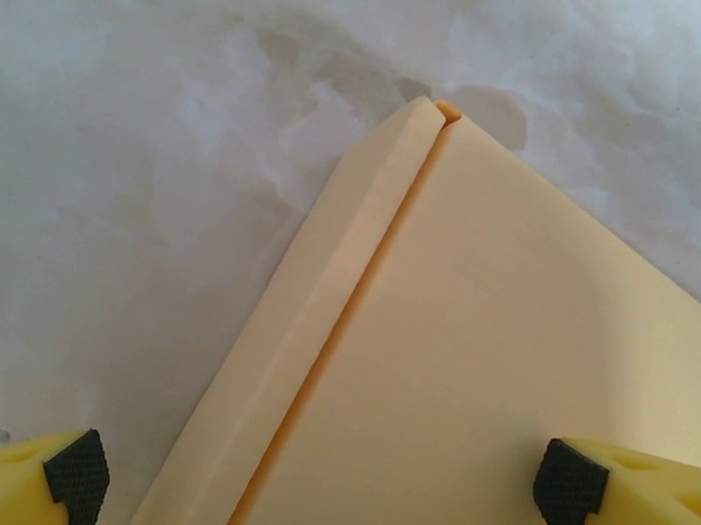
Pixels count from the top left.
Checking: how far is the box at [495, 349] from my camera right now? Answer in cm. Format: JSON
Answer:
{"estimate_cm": 9.1}
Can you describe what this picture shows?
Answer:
A pale yellow-orange, box-like object with a darker orange seam along one side lies on a light, marbled surface. The tips of a yellow gripper with dark pads show at the bottom left and bottom right.
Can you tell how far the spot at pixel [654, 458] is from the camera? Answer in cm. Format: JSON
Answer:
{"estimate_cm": 8.2}
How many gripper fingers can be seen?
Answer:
Two gripper fingers can be seen.
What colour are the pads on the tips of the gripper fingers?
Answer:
Black
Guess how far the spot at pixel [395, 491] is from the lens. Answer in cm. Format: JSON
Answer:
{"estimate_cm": 8.3}
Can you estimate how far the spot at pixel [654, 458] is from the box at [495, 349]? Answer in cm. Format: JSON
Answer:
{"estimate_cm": 2.9}
